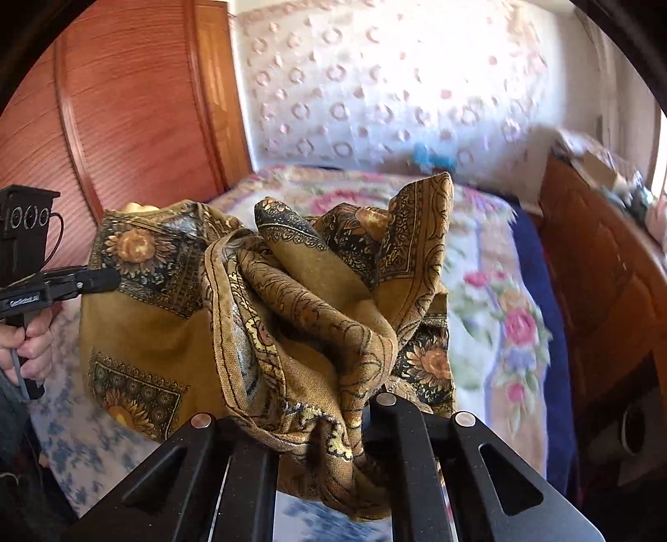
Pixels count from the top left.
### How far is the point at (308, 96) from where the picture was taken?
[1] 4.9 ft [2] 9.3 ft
1

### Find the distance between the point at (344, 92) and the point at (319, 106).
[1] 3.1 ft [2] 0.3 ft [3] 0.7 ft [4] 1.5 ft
3

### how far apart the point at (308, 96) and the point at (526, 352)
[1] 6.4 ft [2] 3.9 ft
1

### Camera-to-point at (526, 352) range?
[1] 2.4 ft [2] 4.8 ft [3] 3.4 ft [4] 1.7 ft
4

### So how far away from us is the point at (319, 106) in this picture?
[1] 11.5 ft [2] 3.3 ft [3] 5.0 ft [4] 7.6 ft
3

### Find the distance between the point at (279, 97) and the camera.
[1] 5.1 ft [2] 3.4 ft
1

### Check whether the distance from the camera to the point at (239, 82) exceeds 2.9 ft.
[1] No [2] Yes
2

